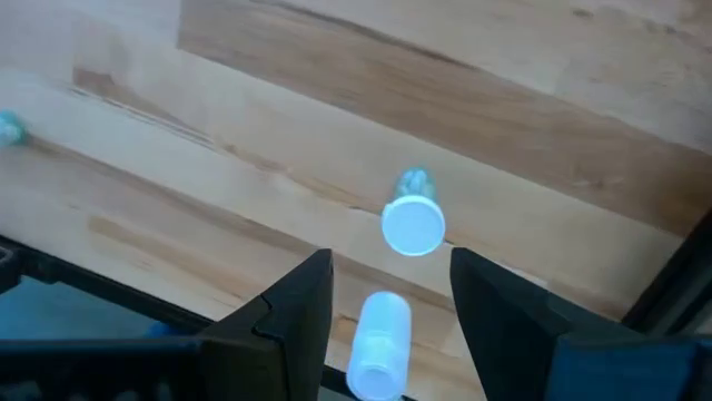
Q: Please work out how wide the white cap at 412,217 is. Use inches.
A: 1.0
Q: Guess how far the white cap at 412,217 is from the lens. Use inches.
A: 5.9
